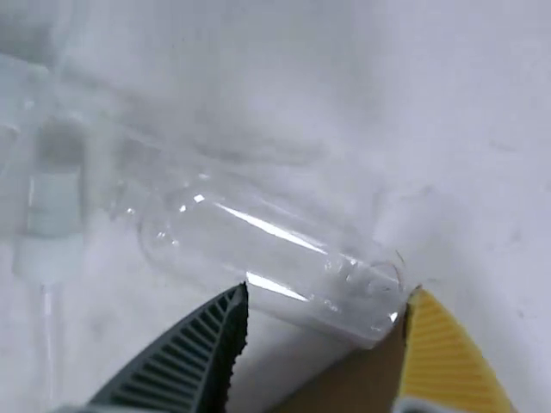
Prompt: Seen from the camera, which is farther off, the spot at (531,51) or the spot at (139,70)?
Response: The spot at (531,51) is further.

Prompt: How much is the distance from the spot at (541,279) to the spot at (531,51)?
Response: approx 128 mm

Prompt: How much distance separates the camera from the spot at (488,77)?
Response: Estimated at 175 mm.

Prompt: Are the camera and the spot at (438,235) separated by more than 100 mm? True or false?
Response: true

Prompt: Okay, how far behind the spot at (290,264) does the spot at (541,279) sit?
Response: Around 40 mm, I think.

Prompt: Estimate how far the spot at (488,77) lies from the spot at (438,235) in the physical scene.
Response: Roughly 77 mm.

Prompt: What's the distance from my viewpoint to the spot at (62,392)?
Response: 180 mm, roughly.

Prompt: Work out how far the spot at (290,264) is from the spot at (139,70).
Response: I'd say 104 mm.

